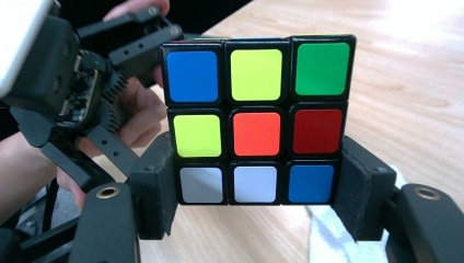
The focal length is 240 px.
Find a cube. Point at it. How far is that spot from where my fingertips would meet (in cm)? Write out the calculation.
Where the fingertips would meet: at (250, 145), depth ≈ 11.2 cm
Cube: at (257, 126), depth ≈ 7.8 cm
Ahead = object depth - fingertip depth = 7.8 - 11.2 = -3.4 cm
Right of the fingertips ≈ 0.0 cm
Down from the fingertips ≈ -0.8 cm
Distance = √(ahead² + right² + down²) = √((-3.4)² + 0.0² + (-0.8)²) = 3.5 cm
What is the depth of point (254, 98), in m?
0.075
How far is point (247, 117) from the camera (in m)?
0.077
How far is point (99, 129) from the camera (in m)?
0.133
